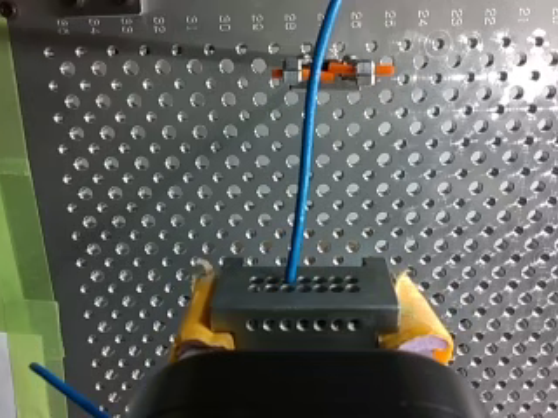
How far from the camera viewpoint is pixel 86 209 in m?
0.361

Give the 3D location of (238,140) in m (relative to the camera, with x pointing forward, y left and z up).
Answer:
(0.343, 0.027, 0.045)

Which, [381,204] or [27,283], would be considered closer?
[381,204]

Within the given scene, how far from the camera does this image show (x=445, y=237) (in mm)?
354

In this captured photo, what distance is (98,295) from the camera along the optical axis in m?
0.378

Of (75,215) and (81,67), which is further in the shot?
(75,215)

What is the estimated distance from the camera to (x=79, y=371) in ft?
1.300

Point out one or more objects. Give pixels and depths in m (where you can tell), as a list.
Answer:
- dark perforated connector [304, 302]
- blue cable [302, 190]
- small orange-and-metal fitting [333, 70]: 0.176 m

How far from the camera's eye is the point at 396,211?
350 mm

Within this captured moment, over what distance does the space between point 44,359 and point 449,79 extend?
0.347m

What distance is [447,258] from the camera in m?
0.358

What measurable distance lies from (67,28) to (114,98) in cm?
4.8

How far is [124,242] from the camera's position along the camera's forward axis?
36.6cm

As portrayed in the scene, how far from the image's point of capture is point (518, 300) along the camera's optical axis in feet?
1.194

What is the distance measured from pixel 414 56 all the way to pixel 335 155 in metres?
0.077

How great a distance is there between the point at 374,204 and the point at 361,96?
7.1 centimetres

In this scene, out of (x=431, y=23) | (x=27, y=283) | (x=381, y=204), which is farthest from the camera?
(x=27, y=283)

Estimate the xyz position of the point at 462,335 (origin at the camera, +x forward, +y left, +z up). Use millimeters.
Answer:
(374, -133, -91)
